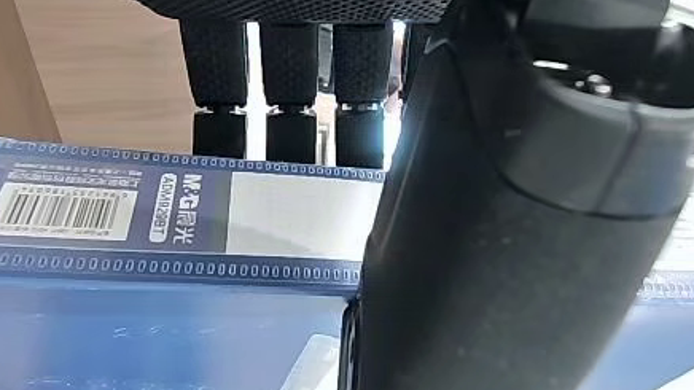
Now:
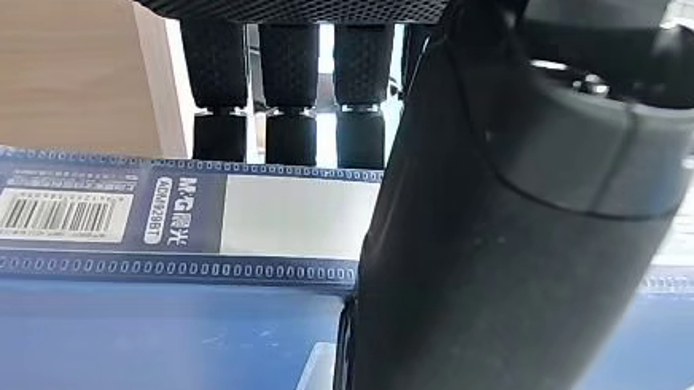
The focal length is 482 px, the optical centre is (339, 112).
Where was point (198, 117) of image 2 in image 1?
on the gripper
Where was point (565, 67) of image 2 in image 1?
on the gripper
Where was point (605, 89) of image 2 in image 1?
on the gripper
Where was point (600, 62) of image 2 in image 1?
on the gripper
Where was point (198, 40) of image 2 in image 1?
on the gripper
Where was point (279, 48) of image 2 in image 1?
on the gripper
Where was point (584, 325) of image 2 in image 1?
on the gripper
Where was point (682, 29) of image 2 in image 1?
on the gripper
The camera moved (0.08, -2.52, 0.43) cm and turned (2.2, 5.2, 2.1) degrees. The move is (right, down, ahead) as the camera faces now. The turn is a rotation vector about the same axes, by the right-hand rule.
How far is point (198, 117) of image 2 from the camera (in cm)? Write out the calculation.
In image 1: it moves with the camera, so can't triangulate
Depth by eye ≈ 14.5 cm
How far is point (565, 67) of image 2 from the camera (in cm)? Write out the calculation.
In image 1: it moves with the camera, so can't triangulate
Depth by eye ≈ 6.0 cm
